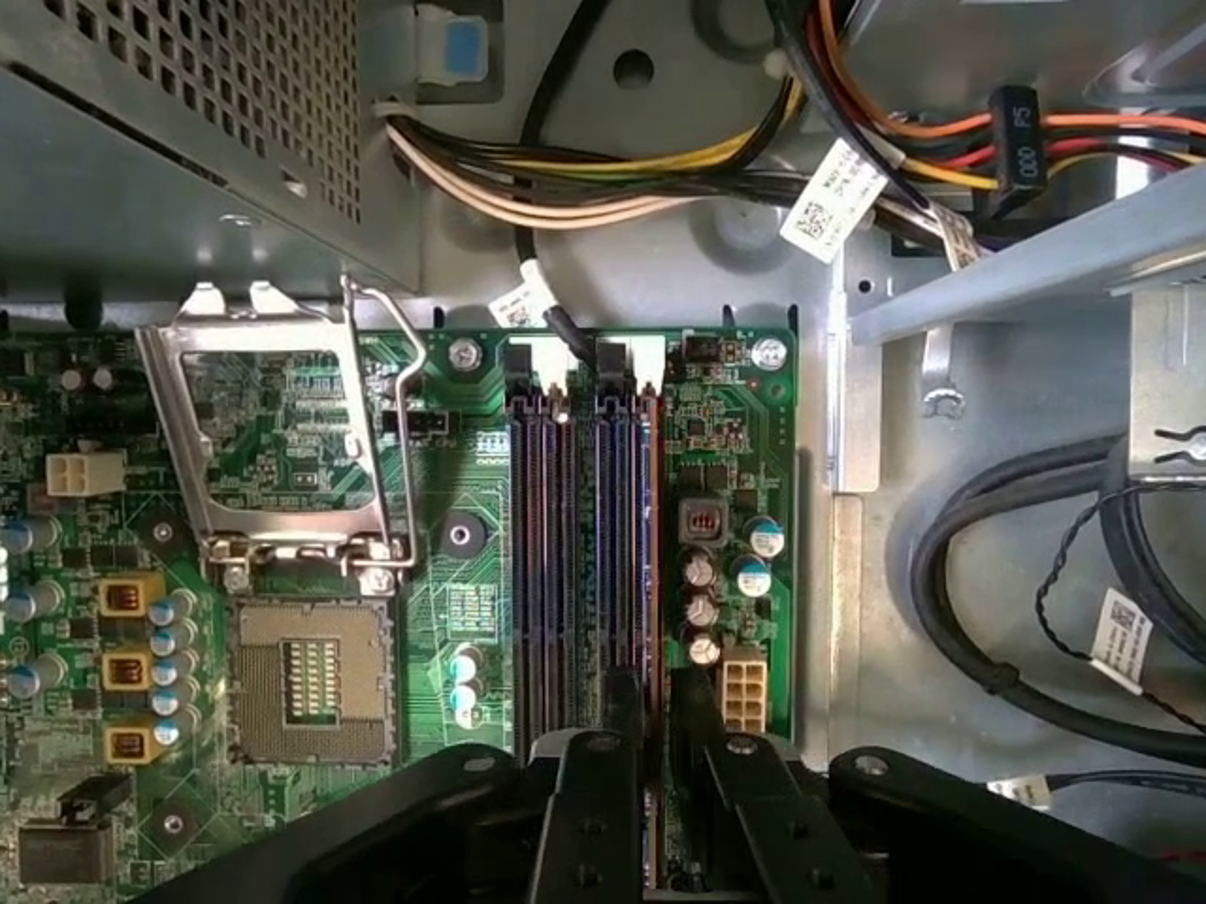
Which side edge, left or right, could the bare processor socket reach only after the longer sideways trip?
Right.
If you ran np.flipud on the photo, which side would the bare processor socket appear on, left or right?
Left.
